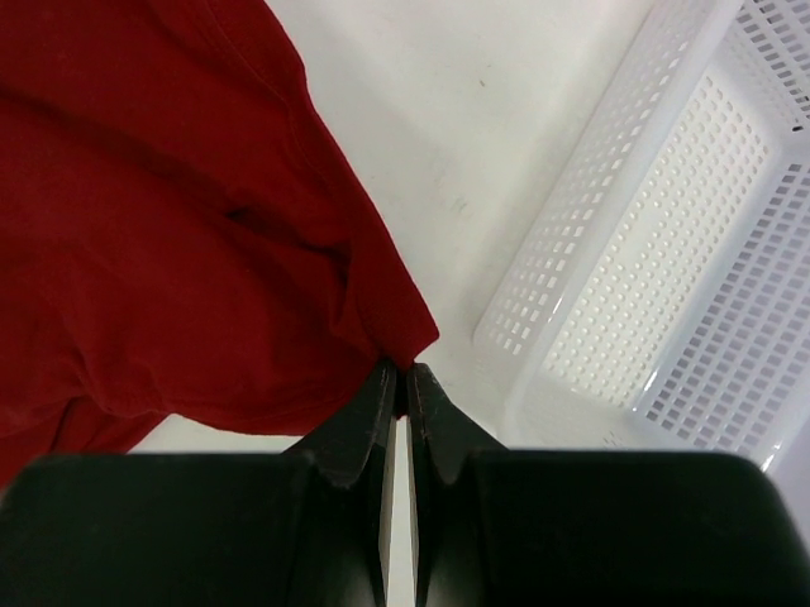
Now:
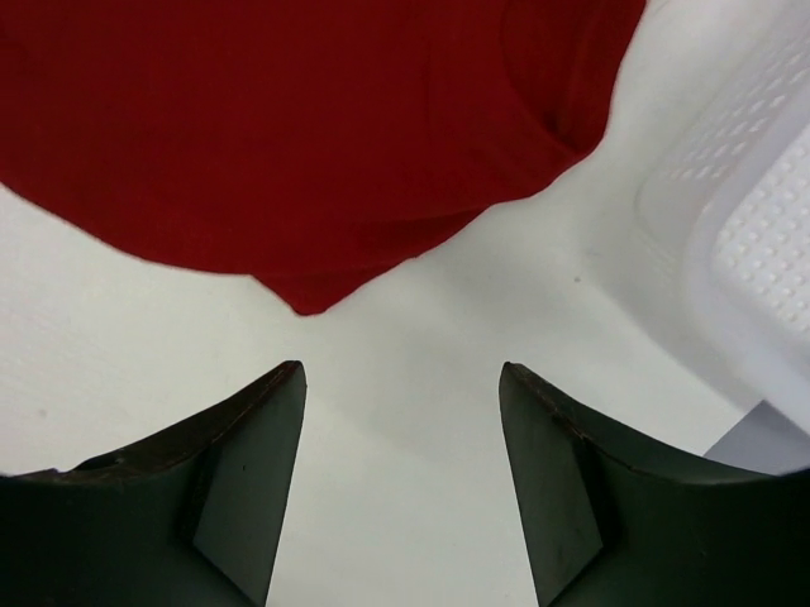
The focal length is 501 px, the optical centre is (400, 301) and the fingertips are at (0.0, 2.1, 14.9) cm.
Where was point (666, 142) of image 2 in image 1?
[484, 296]
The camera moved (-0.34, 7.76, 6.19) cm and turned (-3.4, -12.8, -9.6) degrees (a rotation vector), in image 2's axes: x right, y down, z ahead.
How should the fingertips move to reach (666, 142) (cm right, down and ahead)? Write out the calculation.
In image 1: (484, 296)
Lens distortion: small
Without the rotation = (484, 296) rotated by (3.4, 12.8, 9.6) degrees = (608, 290)
Parallax in y = 290 - 142 = 148 px
Pixels from centre = 290 - 301 = -11 px
Depth = (focal length · move down - pixels from centre · move ahead) / parallax = (501 · 7.76 - (-11) · 6.19) / 148 = (3887.76 - (-68.09)) / 148 = 3955.85 / 148 = 26.7 cm
Right of the camera ≈ 14.3 cm
Down from the camera ≈ -8.6 cm
Offset = (right, down, depth) - fingertips = (14.3, -8.6, 26.7) - (0.0, 2.1, 14.9) = (14.3, -10.7, 11.8) cm
Between the fingers? no
